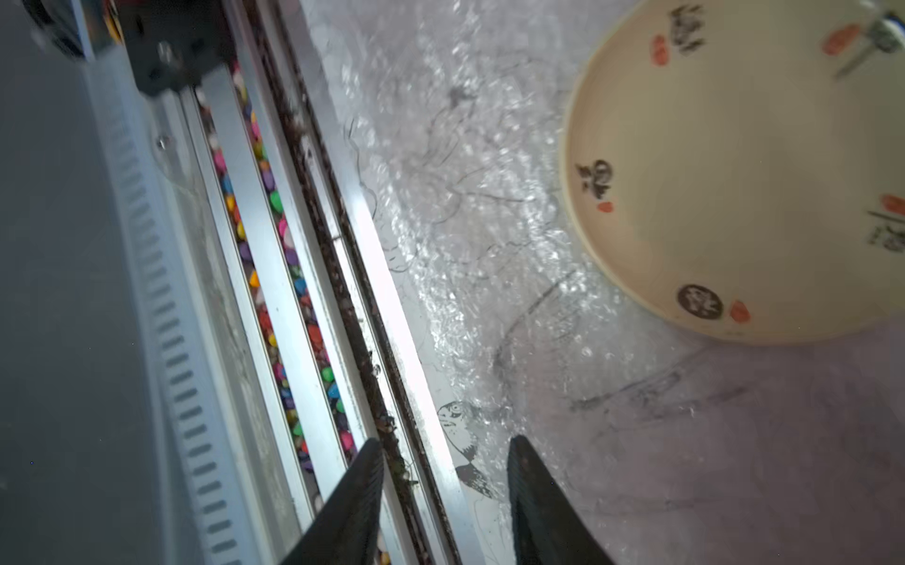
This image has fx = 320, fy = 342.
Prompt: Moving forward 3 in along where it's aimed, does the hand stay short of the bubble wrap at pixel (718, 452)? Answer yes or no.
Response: no

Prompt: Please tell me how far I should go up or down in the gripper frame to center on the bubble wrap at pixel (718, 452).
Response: down by 1.7 in

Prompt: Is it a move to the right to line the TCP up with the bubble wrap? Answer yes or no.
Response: yes

